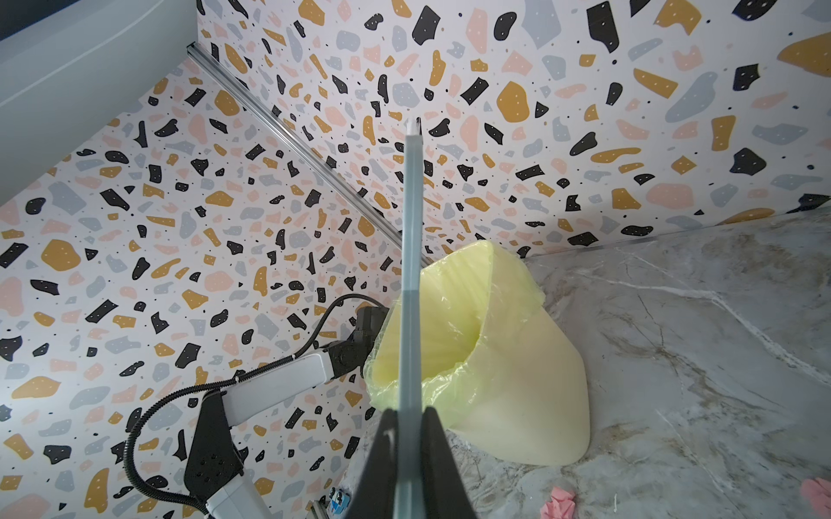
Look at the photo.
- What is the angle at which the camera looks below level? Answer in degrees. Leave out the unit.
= 20
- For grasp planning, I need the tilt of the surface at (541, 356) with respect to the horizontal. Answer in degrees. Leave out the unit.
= 82
